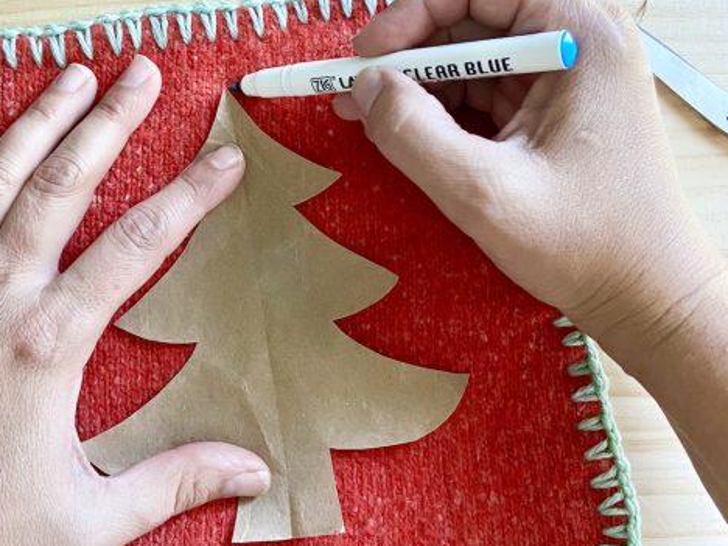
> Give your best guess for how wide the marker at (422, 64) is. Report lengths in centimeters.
That'd be about 1.1 cm.
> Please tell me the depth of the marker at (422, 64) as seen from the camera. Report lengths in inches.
Depth: 20.0 in.
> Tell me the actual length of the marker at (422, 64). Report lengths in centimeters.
11.4 cm end to end.
